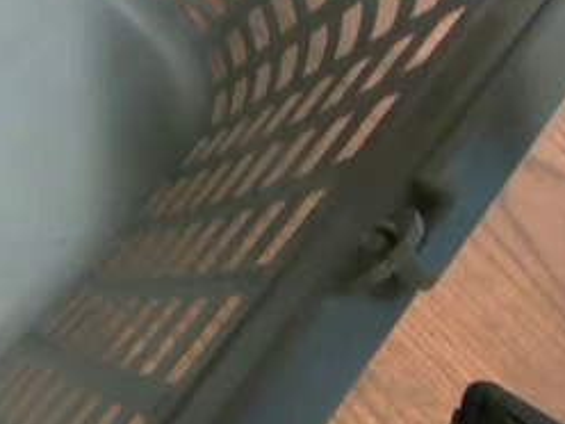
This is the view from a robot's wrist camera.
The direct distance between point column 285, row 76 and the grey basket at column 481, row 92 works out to 18.8 centimeters.
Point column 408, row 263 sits 13.7 centimeters from the camera.
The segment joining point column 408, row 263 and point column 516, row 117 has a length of 4.2 centimeters.
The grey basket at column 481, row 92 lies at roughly 15.9 centimeters from the camera.
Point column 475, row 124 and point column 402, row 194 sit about 2.2 centimeters from each other.
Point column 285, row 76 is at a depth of 33.9 centimeters.
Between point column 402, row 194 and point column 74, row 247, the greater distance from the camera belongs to point column 74, row 247.
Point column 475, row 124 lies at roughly 15.4 centimeters from the camera.
